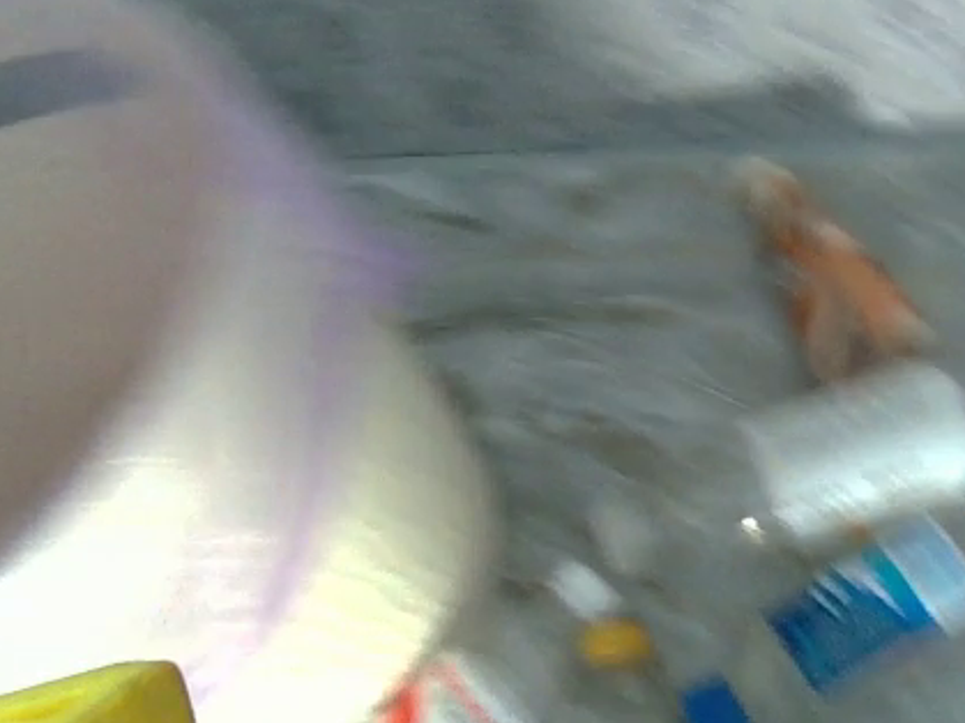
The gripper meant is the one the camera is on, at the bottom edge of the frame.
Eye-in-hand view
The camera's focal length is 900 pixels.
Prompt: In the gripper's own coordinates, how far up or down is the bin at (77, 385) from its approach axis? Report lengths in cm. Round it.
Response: down: 12 centimeters

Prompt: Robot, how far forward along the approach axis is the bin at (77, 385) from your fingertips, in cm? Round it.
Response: 31 centimeters

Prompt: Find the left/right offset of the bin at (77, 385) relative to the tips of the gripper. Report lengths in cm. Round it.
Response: left: 25 centimeters

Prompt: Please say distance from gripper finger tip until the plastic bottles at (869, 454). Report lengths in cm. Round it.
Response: 35 centimeters

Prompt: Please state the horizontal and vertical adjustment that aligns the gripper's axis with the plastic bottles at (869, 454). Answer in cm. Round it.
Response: right: 12 centimeters, then down: 15 centimeters

